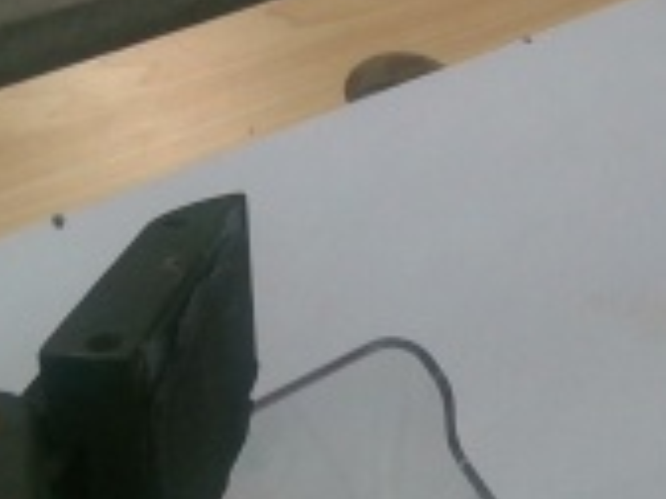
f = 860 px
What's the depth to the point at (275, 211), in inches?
Roughly 11.9 in
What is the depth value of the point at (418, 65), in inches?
Roughly 14.9 in
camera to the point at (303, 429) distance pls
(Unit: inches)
Roughly 6.3 in
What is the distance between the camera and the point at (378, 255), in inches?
Roughly 11.4 in
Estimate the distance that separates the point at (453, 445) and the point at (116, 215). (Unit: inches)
Roughly 7.4 in
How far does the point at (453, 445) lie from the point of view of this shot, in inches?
Roughly 5.9 in
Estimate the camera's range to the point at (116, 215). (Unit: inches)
Roughly 12.0 in
